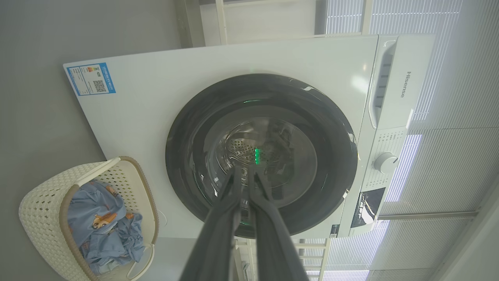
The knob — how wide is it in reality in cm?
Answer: 4.9 centimetres
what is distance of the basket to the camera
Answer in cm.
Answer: 31.9 centimetres
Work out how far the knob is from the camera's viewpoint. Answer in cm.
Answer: 45.4 centimetres
